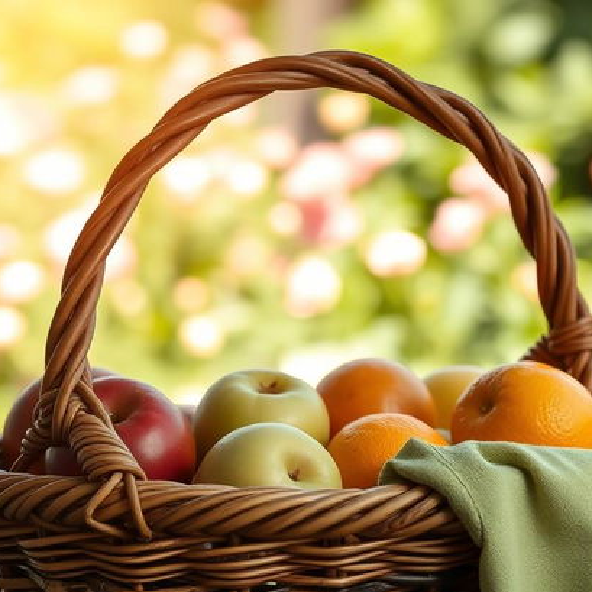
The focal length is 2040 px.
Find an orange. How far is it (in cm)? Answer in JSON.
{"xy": [529, 408], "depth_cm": 109.5}
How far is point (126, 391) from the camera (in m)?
1.125
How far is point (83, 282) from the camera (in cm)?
104.0
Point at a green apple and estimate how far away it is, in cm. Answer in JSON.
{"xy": [269, 459], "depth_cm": 105.1}
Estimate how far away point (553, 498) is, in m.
1.017
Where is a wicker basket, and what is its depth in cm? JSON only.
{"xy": [252, 579], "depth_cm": 99.0}
